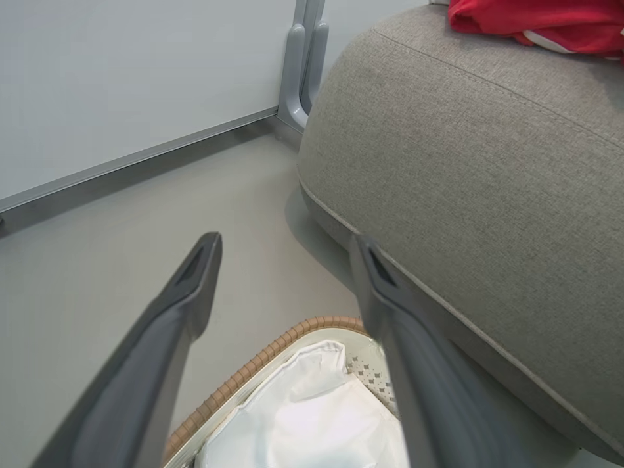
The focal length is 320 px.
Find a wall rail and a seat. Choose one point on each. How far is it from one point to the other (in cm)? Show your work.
Wall rail: at (52, 187), depth ≈ 45.0 cm
Seat: at (512, 198), depth ≈ 26.6 cm
Offset in the image plane ≈ 52.2 cm
Depth offset = 45.0 − 26.6 = 18.4 cm
Straight-line distance = √(offset in the image plane² + depth offset²) = √(52.2² + 18.4²) = 55.3 cm
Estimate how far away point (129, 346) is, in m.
0.065
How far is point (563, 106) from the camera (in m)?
0.249
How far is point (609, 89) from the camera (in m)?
0.250
